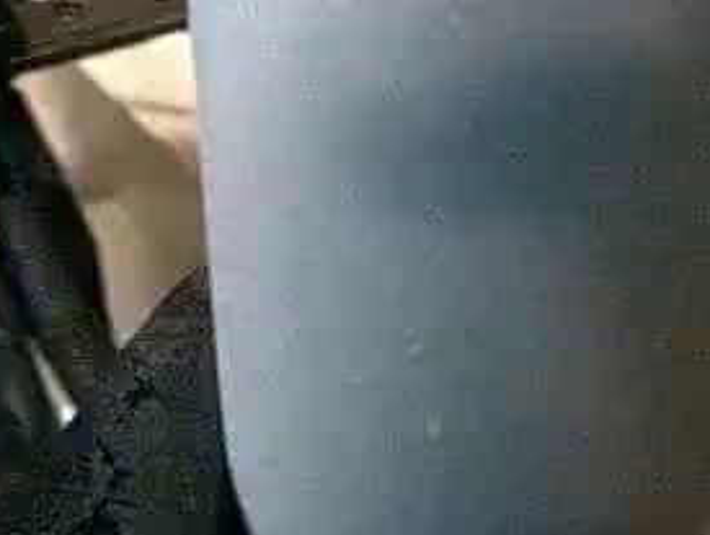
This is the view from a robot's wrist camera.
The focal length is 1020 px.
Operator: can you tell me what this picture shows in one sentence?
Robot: it's a blurry close-up of a smooth grey-blue surface with a rounded lower corner, with a tan, paper-like piece and some dark stuff off to the left.
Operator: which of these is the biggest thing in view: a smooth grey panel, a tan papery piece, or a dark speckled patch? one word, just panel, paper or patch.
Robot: panel
Operator: What's the 3D distance the spot at pixel x=383, y=83 to the spot at pixel x=592, y=520, in centimeters? Digits only.
Robot: 3.0
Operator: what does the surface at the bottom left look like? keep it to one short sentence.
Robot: it's a dark, nearly black surface with a rough, speckled look.
Operator: How far is it from the spot at pixel x=161, y=525 over to the point at x=592, y=14, in centimeters? Digits only.
Robot: 4.2
Operator: Where along the depth axis is the spot at pixel x=540, y=262, counting from the camera, in centimeters? Digits only.
Robot: 5.3
